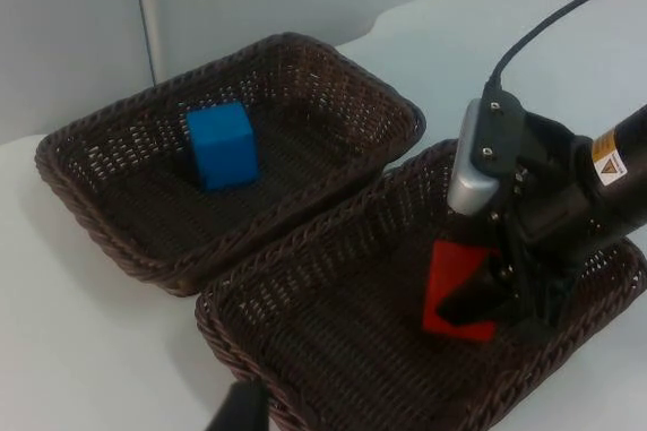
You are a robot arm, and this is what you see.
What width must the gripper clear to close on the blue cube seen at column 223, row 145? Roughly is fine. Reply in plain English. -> Approximately 5 centimeters.
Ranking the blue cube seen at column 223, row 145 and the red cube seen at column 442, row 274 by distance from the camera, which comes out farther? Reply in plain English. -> The blue cube is the farther one.
